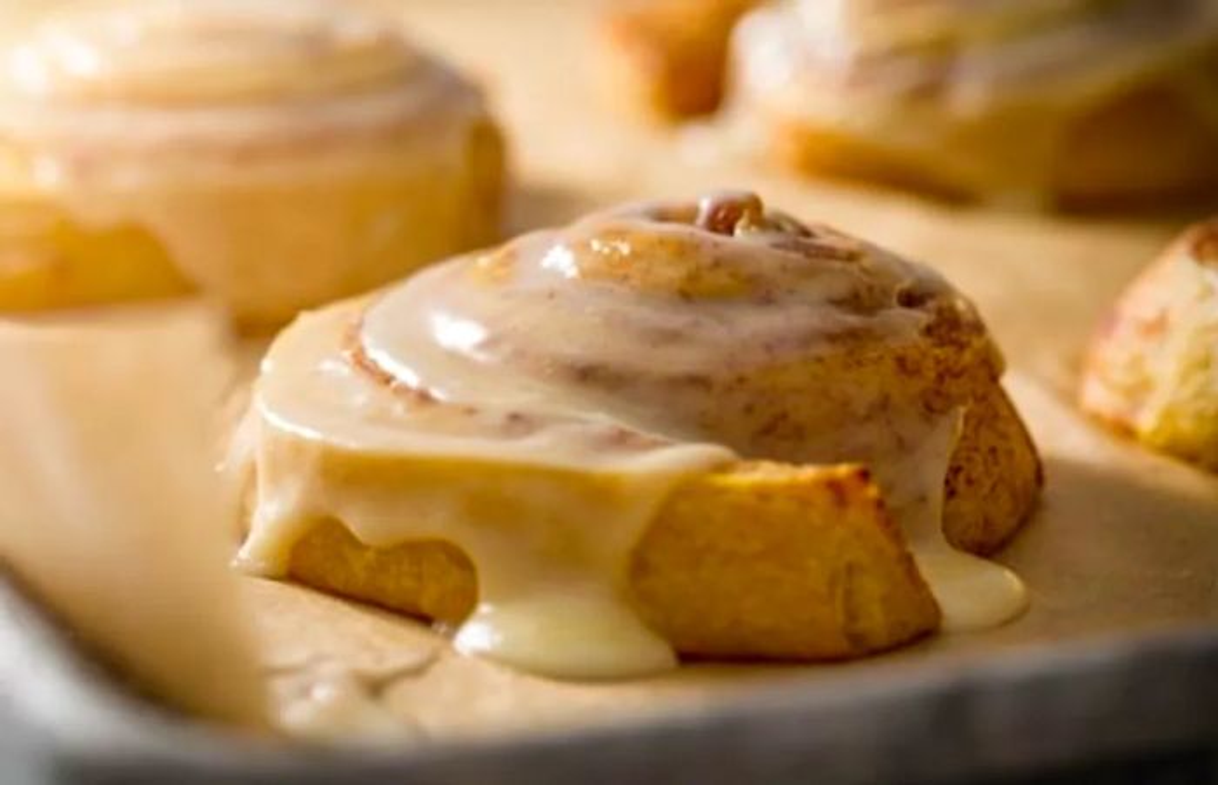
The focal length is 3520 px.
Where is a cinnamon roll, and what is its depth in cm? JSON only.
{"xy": [651, 444], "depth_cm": 41.0}
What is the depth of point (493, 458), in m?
0.407
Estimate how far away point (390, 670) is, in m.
0.403
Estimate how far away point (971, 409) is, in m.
0.445
